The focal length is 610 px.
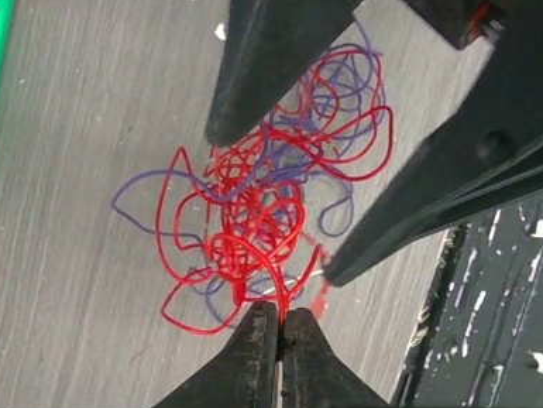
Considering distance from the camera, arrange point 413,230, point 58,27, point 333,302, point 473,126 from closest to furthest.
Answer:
point 473,126
point 413,230
point 58,27
point 333,302

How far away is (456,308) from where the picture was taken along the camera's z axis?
436 millimetres

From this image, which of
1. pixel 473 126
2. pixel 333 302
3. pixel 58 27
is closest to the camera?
pixel 473 126

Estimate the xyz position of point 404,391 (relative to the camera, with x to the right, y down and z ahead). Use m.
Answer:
(0.098, 0.139, 0.441)

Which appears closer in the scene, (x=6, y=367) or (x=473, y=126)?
(x=473, y=126)

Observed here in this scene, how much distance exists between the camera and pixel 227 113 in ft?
0.646

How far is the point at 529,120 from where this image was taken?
12.1 cm

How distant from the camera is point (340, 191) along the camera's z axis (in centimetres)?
42.2

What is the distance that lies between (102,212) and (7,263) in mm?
71

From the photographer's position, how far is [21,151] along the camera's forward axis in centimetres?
40.2

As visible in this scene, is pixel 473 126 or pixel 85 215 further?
pixel 85 215

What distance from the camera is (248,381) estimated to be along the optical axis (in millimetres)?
91

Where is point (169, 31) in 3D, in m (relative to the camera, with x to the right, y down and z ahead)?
(-0.066, -0.111, 0.404)

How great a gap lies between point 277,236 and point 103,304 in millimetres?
127

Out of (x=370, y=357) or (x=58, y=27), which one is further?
(x=370, y=357)

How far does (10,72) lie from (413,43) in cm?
26.6

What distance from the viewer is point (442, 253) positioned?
1.457 ft

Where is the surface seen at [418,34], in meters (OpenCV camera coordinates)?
(0.100, -0.114, 0.418)

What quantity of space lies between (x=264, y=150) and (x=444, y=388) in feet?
0.717

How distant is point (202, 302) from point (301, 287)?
6.9 cm

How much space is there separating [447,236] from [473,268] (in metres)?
0.031

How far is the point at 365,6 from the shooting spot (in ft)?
1.356

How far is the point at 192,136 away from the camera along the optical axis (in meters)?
0.411
